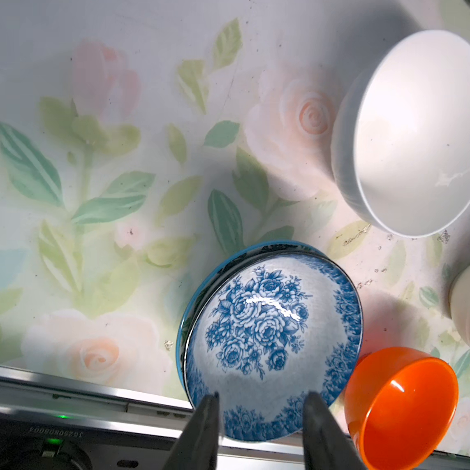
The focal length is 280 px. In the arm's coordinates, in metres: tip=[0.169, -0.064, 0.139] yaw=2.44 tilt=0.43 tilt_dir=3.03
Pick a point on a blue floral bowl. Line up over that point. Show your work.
Blue floral bowl: at (276, 333)
Where the gripper would land: (202, 270)
Error right in the picture ≈ 0.049 m
Error up in the picture ≈ -0.045 m
Picture right, in the arm's axes = (cos(yaw), sin(yaw)) = (cos(2.44), sin(2.44)) = (-0.764, 0.645)
Picture up, in the arm's axes = (-sin(yaw), cos(yaw)) = (-0.645, -0.764)
Move = error right × picture right + error up × picture up = 0.049 × (-0.764, 0.645) + (-0.045) × (-0.645, -0.764) = (-0.008, 0.066) m
Goal = tip + move = (0.169, -0.064) + (-0.008, 0.066) = (0.161, 0.002) m
Distance to move = √((-0.008)² + 0.066²) = 0.066 m
Lined up before the move (within 0.02 m)? 0.066 ≥ 0.02, so no
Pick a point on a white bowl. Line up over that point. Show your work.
White bowl: at (413, 128)
Where the gripper would land: (202, 270)
Error right in the picture ≈ 0.174 m
Error up in the picture ≈ 0.100 m
Picture right, in the arm's axes = (cos(yaw), sin(yaw)) = (cos(2.44), sin(2.44)) = (-0.764, 0.645)
Picture up, in the arm's axes = (-sin(yaw), cos(yaw)) = (-0.645, -0.764)
Move = error right × picture right + error up × picture up = 0.174 × (-0.764, 0.645) + 0.100 × (-0.645, -0.764) = (-0.197, 0.036) m
Goal = tip + move = (0.169, -0.064) + (-0.197, 0.036) = (-0.028, -0.028) m
Distance to move = √((-0.197)² + 0.036²) = 0.200 m
Lined up before the move (within 0.02 m)? 0.200 ≥ 0.02, so no
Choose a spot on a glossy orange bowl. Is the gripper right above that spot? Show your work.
Glossy orange bowl: at (402, 386)
Where the gripper would land: (202, 270)
Error right in the picture ≈ 0.192 m
Error up in the picture ≈ -0.133 m
Picture right, in the arm's axes = (cos(yaw), sin(yaw)) = (cos(2.44), sin(2.44)) = (-0.764, 0.645)
Picture up, in the arm's axes = (-sin(yaw), cos(yaw)) = (-0.645, -0.764)
Move = error right × picture right + error up × picture up = 0.192 × (-0.764, 0.645) + (-0.133) × (-0.645, -0.764) = (-0.061, 0.225) m
Goal = tip + move = (0.169, -0.064) + (-0.061, 0.225) = (0.108, 0.161) m
Distance to move = √((-0.061)² + 0.225²) = 0.233 m
Lined up (within 0.02 m)? 0.233 ≥ 0.02, so no
